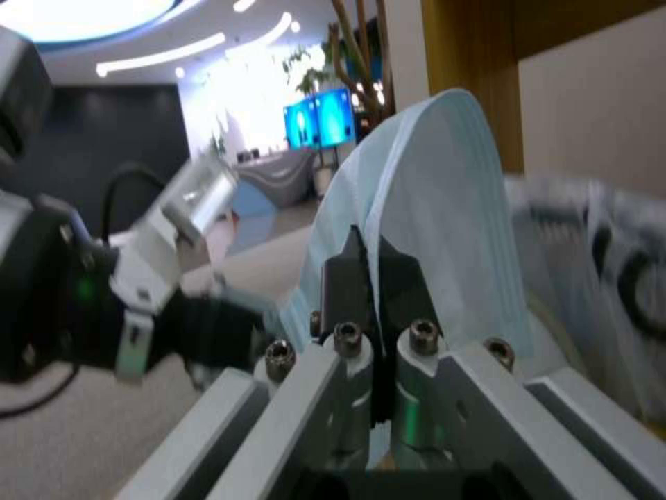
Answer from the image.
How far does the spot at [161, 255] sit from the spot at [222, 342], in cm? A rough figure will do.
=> 5
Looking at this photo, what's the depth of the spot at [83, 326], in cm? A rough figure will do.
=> 16
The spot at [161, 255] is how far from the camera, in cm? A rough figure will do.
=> 18
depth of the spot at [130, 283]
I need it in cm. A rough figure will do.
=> 17
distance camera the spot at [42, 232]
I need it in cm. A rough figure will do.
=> 15
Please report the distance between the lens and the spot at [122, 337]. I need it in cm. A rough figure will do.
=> 17
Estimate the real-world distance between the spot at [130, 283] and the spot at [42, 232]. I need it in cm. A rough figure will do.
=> 4
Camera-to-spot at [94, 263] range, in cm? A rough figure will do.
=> 17
